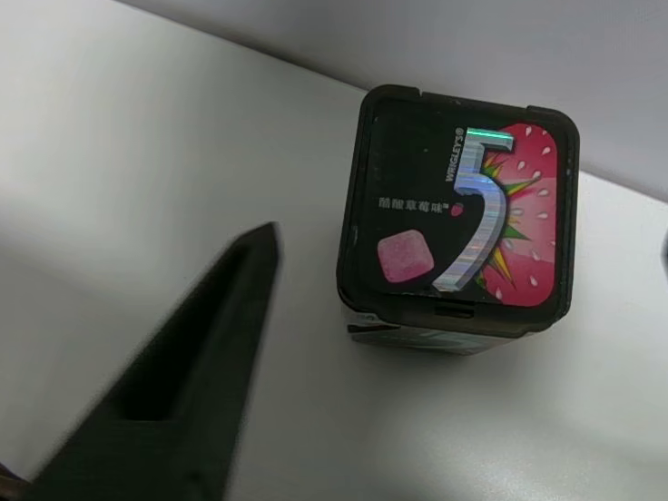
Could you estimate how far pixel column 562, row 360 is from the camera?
0.171m.

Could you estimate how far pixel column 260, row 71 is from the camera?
0.193m.

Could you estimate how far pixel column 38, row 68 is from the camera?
0.194m.

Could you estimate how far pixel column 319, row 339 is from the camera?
0.173m.

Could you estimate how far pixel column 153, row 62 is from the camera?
0.194m.

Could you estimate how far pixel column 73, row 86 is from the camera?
0.193m.

